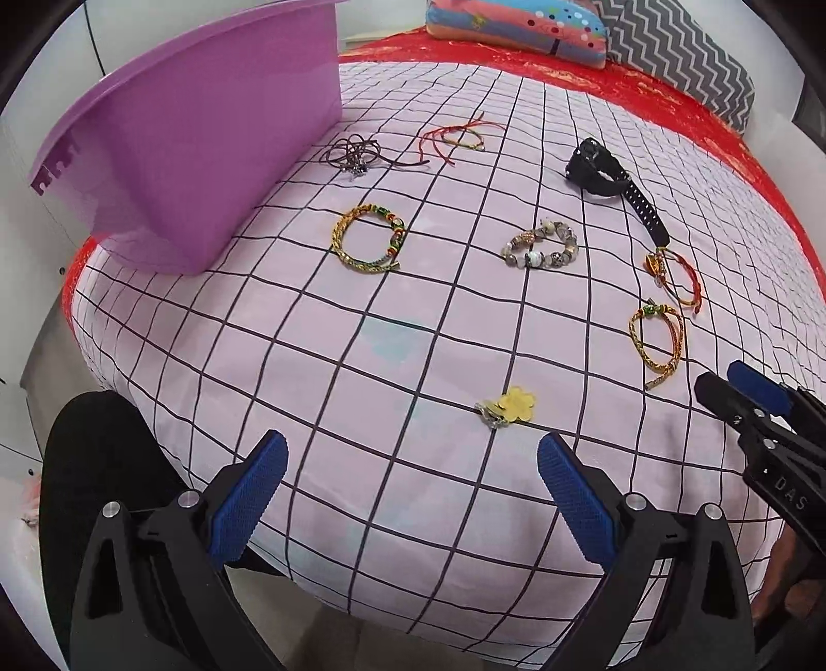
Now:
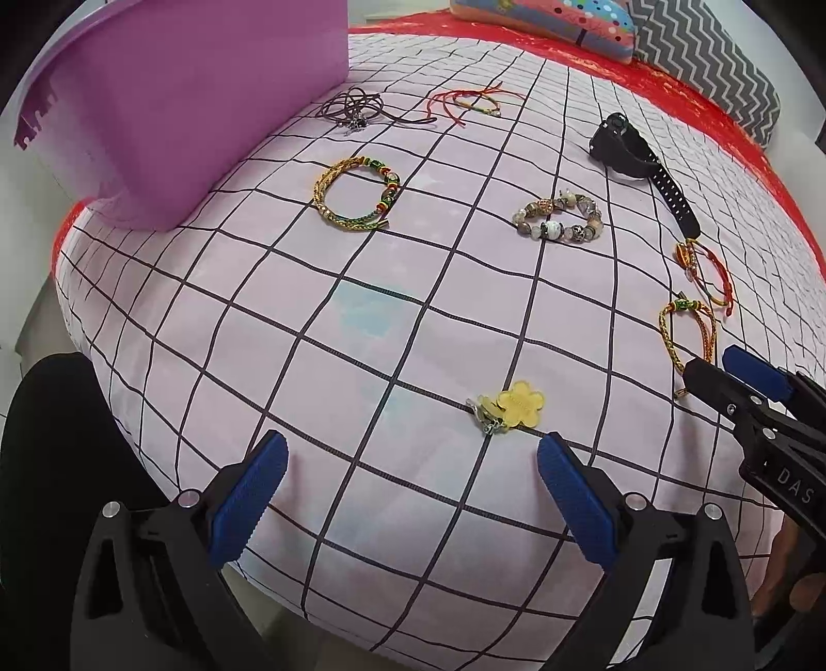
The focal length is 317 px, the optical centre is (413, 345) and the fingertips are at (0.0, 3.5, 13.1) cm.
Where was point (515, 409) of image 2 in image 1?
[513, 408]
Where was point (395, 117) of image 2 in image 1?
[391, 161]
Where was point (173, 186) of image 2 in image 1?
[200, 235]
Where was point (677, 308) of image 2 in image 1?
[645, 314]
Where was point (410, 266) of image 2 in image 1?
[421, 301]
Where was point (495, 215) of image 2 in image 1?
[486, 250]
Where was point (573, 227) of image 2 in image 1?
[552, 254]
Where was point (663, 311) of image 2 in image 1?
[633, 317]
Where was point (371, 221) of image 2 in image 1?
[385, 264]
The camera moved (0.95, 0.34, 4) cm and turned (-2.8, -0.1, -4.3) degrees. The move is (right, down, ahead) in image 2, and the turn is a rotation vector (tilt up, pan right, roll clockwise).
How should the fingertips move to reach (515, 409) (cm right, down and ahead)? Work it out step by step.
In image 1: (513, 408)
Lens distortion: too large to triangulate
Depth by eye ≈ 12.8 cm
Right of the camera ≈ 4.4 cm
Down from the camera ≈ 2.7 cm
From the fingertips = (right, down, depth) - fingertips = (4.4, 2.7, 12.8) - (0.0, 3.5, 13.1) = (4.4, -0.8, -0.3) cm
Between the fingers? maybe
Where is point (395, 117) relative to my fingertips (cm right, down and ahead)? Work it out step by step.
In image 1: (391, 161)
Lens distortion: too large to triangulate
Depth by eye ≈ 22.2 cm
Right of the camera ≈ -1.6 cm
Down from the camera ≈ -19.7 cm
From the fingertips = (right, down, depth) - fingertips = (-1.6, -19.7, 22.2) - (0.0, 3.5, 13.1) = (-1.6, -23.2, 9.1) cm
Between the fingers? no
